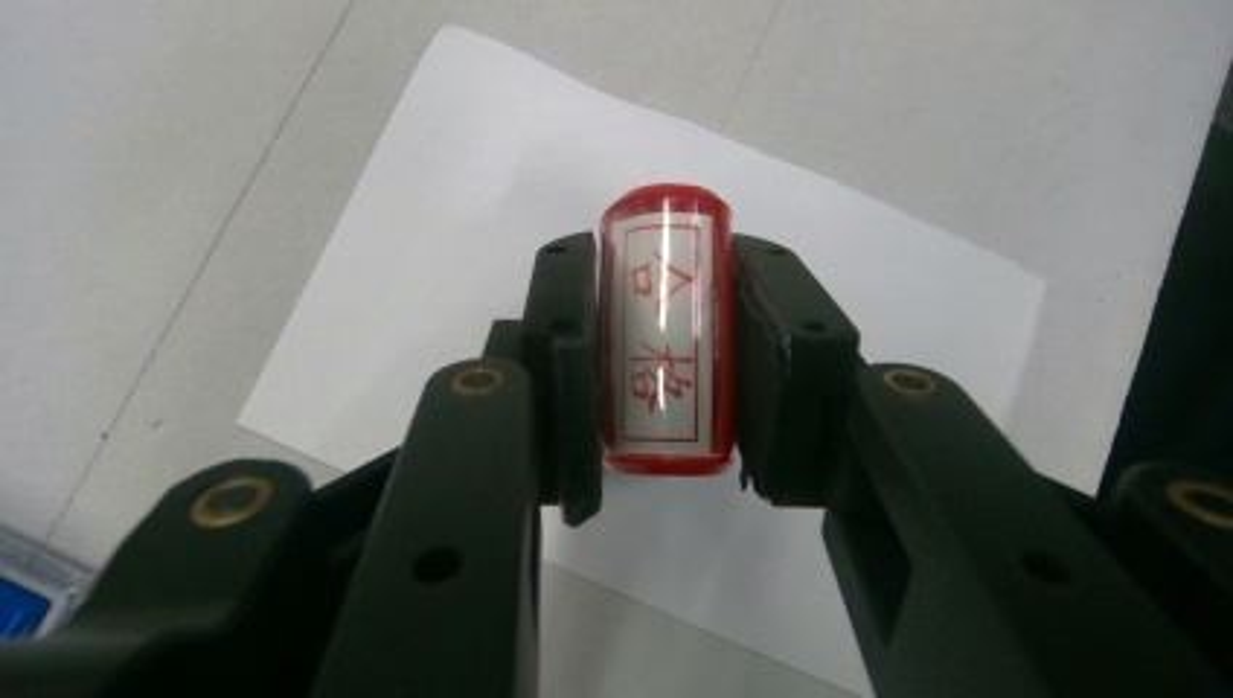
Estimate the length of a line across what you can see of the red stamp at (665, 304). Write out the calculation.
Real span ≈ 4.8 cm
Edges: (665, 184), (665, 475)
Span in the image = 475 − 184 = 291 px
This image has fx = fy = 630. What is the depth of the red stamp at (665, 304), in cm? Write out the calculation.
Distance from the camera = focal length × real span ÷ span in the image = 630 × 4.8 ÷ 291 = 10.4 cm
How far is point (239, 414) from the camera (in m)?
0.134
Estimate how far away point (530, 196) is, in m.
0.142
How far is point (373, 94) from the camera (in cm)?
14.5
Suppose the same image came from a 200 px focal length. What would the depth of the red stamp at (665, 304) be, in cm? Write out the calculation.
Distance from the camera = focal length × real span ÷ span in the image = 200 × 4.8 ÷ 291 = 3.3 cm
